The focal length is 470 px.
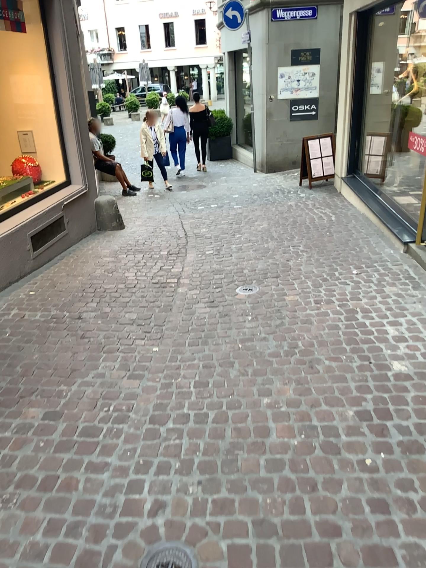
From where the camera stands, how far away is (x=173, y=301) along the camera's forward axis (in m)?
3.93

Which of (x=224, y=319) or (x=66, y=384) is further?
(x=224, y=319)

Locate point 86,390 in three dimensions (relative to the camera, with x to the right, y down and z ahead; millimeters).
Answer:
(-726, 652, 2729)

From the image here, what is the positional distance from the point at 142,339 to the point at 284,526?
1785mm

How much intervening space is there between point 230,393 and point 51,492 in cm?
105

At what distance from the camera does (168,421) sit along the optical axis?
7.99 ft

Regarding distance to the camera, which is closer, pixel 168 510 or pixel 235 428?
pixel 168 510

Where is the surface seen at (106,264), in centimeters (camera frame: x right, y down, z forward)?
(-109, -14, 486)

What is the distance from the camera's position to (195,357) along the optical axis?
3047mm

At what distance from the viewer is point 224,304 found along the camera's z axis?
3818 millimetres

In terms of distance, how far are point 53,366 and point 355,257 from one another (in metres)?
2.98

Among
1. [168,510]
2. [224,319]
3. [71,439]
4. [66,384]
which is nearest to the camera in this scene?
[168,510]

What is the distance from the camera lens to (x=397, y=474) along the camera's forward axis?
78.3 inches

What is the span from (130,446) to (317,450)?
88 centimetres

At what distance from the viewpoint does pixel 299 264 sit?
4.55m

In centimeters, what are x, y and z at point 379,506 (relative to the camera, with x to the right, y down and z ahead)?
(66, 90, 185)

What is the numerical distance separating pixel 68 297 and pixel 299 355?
2107 mm

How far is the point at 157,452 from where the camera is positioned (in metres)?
2.22

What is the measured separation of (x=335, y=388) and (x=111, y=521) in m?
1.36

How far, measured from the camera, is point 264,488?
1964mm

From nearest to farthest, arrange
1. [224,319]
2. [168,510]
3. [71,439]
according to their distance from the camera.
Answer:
[168,510]
[71,439]
[224,319]

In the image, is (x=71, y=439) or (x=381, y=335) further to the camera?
(x=381, y=335)

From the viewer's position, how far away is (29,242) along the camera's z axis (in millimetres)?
4605
